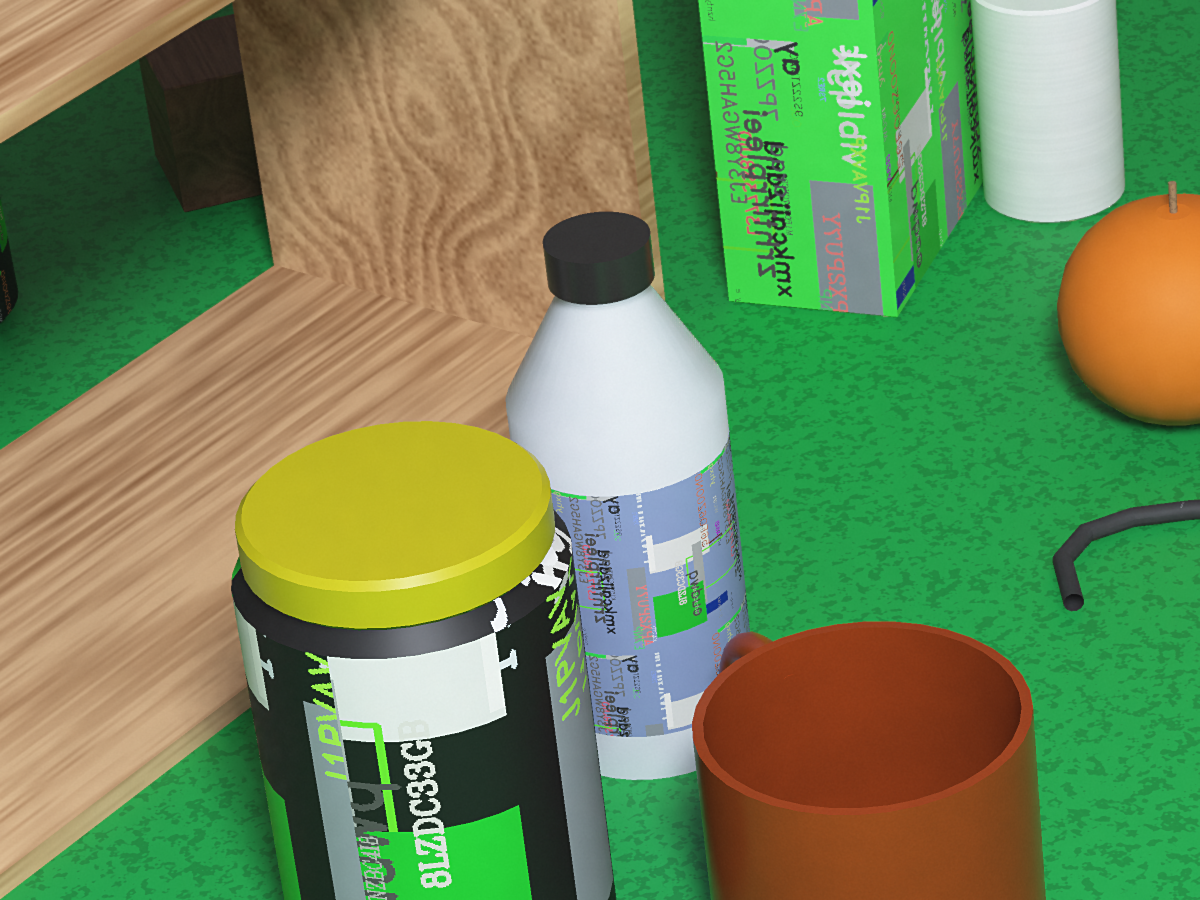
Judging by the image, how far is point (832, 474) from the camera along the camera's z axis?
1.45 metres

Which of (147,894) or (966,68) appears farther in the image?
(966,68)

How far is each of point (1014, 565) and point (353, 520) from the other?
288 mm

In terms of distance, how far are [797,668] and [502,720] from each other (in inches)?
3.96

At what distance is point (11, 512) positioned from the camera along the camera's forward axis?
1.47m

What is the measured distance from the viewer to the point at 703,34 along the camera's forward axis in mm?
1501

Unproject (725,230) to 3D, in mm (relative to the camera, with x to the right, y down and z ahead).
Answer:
(42, -74, 1538)

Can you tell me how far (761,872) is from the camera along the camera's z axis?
3.876 ft

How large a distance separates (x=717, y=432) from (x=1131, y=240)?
0.677 ft

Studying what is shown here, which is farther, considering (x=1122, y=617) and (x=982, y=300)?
(x=982, y=300)

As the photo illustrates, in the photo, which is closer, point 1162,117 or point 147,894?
point 147,894

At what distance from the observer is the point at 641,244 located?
4.109 ft

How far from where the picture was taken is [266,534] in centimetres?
117.5

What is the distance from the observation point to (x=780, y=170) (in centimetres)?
151.7

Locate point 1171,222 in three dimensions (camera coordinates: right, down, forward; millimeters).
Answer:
(178, -71, 1423)

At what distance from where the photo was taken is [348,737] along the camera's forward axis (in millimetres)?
1171

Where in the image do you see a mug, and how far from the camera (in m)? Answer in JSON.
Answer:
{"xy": [863, 751], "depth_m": 1.253}

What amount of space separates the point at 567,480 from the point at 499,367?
9.92 inches
